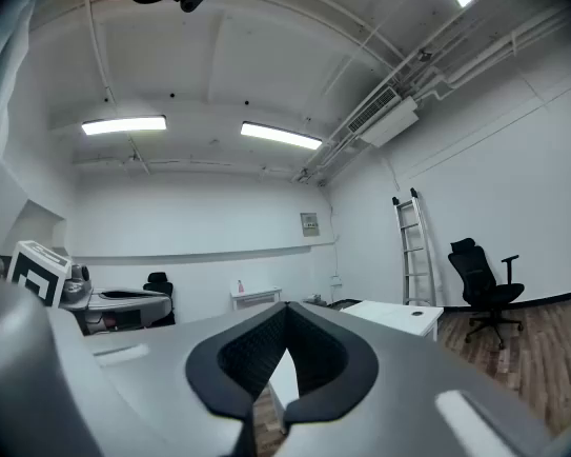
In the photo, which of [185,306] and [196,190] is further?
[196,190]

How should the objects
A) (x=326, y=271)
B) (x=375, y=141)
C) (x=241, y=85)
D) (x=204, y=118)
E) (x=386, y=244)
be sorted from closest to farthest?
(x=241, y=85) < (x=204, y=118) < (x=375, y=141) < (x=386, y=244) < (x=326, y=271)

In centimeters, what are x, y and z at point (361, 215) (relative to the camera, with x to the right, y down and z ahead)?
(135.7, -23.6, 266.6)

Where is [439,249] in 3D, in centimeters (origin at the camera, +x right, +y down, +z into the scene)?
(194.0, 27.0, 151.3)

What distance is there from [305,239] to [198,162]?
227.3 centimetres

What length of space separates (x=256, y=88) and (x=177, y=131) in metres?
1.214

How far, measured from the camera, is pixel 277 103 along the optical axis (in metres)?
1.794

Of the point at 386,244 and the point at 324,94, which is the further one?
the point at 386,244

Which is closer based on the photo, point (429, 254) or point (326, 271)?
point (429, 254)

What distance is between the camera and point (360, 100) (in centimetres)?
177.8

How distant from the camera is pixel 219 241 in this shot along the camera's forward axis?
2.405m

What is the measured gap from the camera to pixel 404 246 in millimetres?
1851

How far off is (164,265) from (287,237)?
6.811 ft

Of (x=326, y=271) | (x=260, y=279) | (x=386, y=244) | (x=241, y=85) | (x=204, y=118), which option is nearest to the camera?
(x=241, y=85)

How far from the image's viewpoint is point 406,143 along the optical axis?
181.0 cm

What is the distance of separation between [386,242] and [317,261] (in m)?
1.326

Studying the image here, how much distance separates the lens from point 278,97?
170.1 cm

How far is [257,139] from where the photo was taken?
2301 mm

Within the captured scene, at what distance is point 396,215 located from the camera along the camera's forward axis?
1948 mm

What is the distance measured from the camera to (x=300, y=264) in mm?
2914

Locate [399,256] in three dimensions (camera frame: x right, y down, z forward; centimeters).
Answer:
(168.3, 42.2, 202.8)

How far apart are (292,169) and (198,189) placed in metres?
1.693

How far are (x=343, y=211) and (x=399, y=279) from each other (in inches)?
64.09
